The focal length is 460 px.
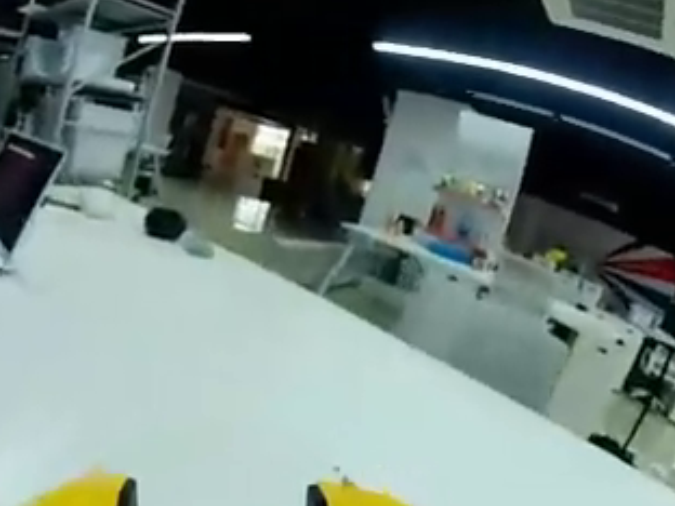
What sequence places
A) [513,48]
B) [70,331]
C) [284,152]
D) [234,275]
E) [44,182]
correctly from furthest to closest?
[284,152] > [513,48] > [234,275] > [44,182] > [70,331]

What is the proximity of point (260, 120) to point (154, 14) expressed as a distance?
3.367 m

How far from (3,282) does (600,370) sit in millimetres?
3212

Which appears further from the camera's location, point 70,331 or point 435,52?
point 435,52

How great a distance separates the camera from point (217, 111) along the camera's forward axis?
5.704 meters

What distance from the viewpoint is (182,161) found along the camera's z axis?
575.7 centimetres

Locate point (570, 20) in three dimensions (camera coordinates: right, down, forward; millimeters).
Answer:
(1494, -1359, 2246)

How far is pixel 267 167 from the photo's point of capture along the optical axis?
5.740 metres

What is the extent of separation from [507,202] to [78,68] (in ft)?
11.502

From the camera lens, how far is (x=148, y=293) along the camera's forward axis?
0.860 meters

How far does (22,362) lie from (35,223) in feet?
2.377

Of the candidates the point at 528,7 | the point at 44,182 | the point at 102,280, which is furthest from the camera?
the point at 528,7

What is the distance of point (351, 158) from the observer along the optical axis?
580.6cm

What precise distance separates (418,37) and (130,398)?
4105mm

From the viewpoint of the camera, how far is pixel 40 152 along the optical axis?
2.452 feet

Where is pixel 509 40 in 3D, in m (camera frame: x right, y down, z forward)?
(1.455, -1.646, 3.178)

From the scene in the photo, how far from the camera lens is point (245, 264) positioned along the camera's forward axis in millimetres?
1346

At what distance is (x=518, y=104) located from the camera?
4.910 m

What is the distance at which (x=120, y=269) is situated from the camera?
3.085 feet

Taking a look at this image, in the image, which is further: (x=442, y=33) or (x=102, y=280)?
(x=442, y=33)

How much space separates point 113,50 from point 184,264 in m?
2.236

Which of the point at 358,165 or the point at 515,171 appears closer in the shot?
the point at 515,171

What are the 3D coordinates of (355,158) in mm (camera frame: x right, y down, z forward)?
(263, -1197, 5802)
